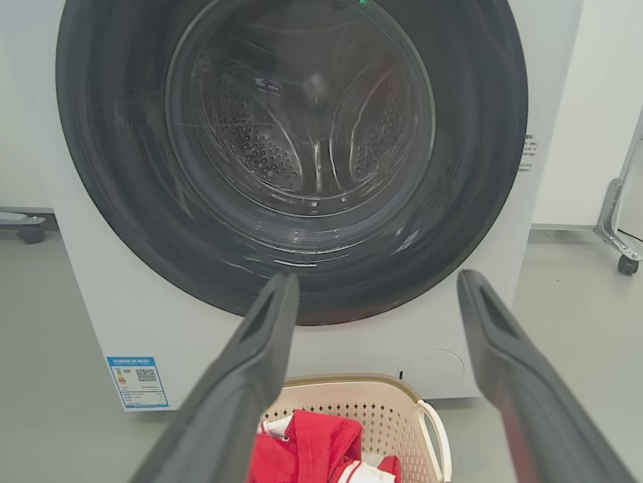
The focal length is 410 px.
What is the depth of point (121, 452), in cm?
53.0
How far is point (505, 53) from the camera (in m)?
0.345
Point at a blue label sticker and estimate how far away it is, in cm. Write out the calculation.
Pixel: (134, 371)
Opposite edges: (117, 388), (160, 375)
Span in pixels = sqrt((160 - 117)**2 + (388 - 375)**2) = 45 px
True span ~ 6.5 cm
Depth = focal length * true span / span in pixels = 410 * 6.5 / 45 = 59.2 cm
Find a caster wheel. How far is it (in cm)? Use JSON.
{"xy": [627, 266], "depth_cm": 104.8}
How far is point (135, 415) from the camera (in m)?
0.582
